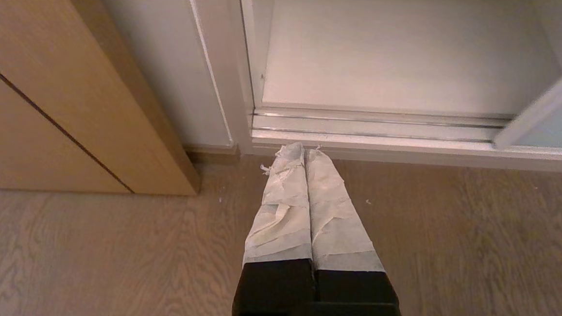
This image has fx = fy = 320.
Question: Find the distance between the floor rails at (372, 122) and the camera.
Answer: 78.2 centimeters

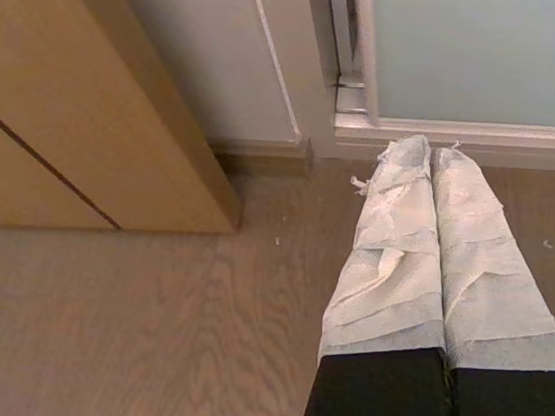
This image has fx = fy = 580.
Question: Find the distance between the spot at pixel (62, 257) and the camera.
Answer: 81.7 centimeters

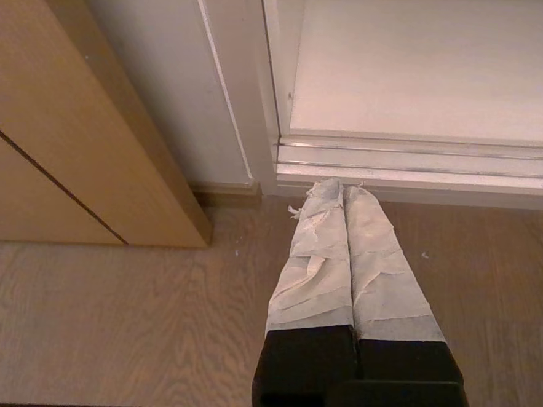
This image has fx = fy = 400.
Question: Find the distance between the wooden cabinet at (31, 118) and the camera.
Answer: 43.3 centimeters

